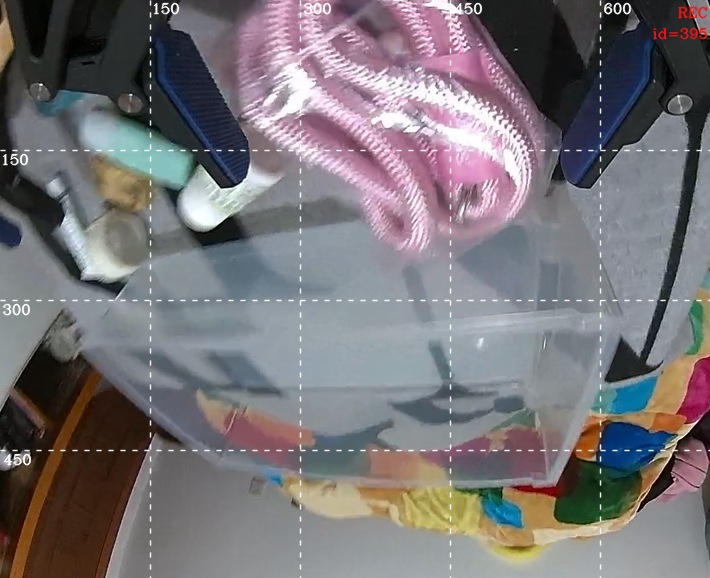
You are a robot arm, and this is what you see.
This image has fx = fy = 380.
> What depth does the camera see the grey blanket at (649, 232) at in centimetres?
14.0cm
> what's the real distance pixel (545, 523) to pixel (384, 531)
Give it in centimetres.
115.4cm
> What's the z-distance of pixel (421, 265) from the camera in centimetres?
13.4cm
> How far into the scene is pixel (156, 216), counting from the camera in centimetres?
19.5cm
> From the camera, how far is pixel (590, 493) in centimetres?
46.7cm
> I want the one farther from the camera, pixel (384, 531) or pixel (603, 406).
Pixel (384, 531)
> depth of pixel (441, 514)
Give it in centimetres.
68.3cm
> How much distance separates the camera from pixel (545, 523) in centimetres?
52.2cm
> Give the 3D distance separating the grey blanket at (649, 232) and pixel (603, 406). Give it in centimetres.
40.3cm
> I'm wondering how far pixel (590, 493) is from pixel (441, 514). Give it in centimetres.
33.0cm
